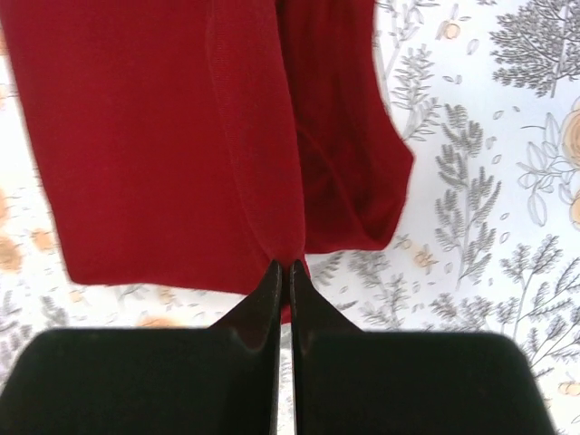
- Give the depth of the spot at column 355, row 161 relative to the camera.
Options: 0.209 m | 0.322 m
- 0.209 m
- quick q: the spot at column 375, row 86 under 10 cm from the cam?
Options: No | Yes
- No
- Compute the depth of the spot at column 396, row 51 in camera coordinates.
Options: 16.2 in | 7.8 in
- 7.8 in
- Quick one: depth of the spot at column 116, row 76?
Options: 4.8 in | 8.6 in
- 8.6 in
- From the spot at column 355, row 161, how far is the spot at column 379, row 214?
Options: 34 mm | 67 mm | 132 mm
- 34 mm
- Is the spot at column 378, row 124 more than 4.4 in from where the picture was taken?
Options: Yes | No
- Yes
